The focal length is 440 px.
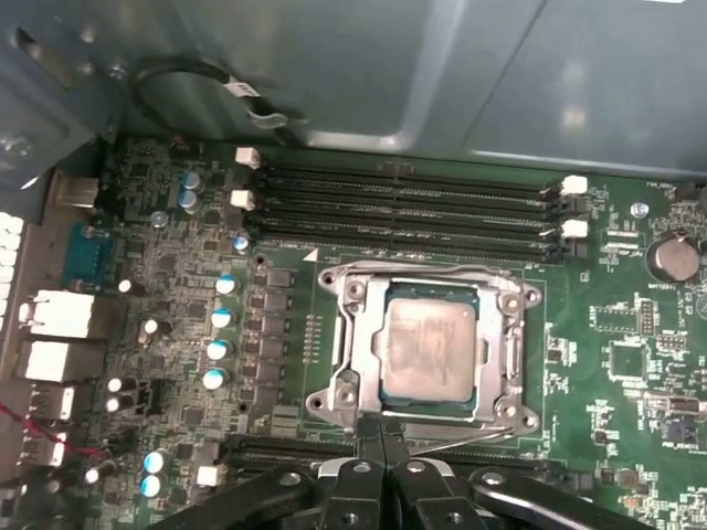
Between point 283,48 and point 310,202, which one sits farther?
point 310,202

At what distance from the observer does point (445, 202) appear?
0.206 m

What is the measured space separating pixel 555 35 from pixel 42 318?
0.668 feet

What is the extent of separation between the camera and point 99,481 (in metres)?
0.185

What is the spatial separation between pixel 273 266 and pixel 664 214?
189 mm

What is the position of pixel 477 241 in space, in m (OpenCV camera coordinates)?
(0.059, -0.013, 0.205)

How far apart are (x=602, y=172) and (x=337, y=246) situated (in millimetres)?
134

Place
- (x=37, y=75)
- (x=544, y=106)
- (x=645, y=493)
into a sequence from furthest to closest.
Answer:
1. (x=645, y=493)
2. (x=544, y=106)
3. (x=37, y=75)

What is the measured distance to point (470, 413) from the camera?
189 mm

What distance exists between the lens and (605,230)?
0.208 m

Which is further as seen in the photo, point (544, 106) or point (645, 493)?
point (645, 493)

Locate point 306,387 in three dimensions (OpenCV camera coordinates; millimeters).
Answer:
(-20, 52, 193)

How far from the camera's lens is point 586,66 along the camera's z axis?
0.140m

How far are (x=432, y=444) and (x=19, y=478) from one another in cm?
16.7

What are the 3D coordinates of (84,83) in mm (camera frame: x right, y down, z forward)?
(-92, -65, 150)

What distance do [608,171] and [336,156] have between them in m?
0.131

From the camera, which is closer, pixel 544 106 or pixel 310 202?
pixel 544 106

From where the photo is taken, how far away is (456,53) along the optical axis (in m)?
0.140

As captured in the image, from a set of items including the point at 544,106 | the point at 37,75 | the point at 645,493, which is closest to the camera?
the point at 37,75

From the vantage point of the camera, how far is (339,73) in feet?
0.532

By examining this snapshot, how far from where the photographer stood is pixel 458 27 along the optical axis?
0.423ft

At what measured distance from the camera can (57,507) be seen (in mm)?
181

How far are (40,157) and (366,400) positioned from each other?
15.3 cm
